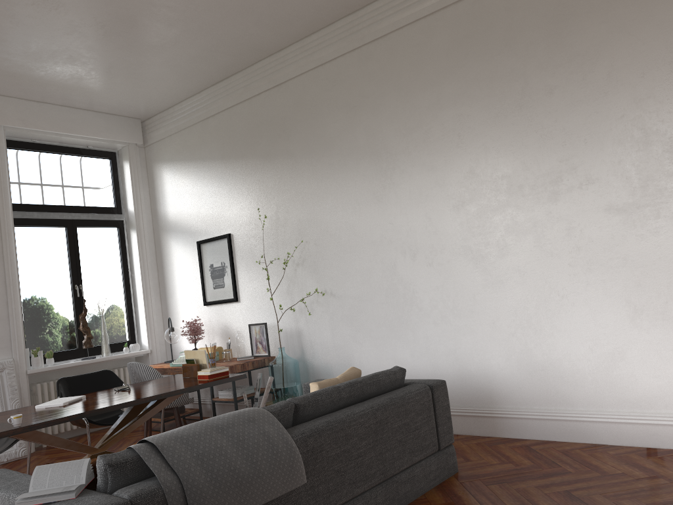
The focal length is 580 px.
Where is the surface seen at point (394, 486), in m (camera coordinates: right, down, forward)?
(0.35, 1.33, 3.49)

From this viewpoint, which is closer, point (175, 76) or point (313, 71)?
point (313, 71)

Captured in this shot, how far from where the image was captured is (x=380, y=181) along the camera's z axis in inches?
217

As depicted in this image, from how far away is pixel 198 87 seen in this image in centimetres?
702

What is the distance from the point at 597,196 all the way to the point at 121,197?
20.0 feet

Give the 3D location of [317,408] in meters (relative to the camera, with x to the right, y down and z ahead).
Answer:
(-0.11, 0.81, 3.32)

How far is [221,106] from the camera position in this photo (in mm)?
6911

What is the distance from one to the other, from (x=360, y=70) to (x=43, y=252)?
4422mm

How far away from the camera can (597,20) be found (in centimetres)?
422

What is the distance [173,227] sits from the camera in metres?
7.66

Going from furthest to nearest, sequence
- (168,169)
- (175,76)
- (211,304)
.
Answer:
(168,169), (211,304), (175,76)

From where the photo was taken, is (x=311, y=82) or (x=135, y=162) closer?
(x=311, y=82)

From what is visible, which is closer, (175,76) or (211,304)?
(175,76)

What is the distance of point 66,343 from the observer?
7.16 m

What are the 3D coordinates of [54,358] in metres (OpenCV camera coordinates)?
(-3.39, 1.12, 7.01)

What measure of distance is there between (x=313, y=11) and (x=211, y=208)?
8.88 feet

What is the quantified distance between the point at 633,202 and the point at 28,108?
6.39 metres

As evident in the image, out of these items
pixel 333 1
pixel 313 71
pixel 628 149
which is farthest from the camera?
pixel 313 71

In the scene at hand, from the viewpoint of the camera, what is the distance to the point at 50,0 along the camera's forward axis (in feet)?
15.7

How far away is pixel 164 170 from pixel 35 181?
1550mm

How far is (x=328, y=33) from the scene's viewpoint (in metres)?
5.81

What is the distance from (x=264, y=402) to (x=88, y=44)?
3.85m

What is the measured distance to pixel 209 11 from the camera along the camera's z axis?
5.26 metres
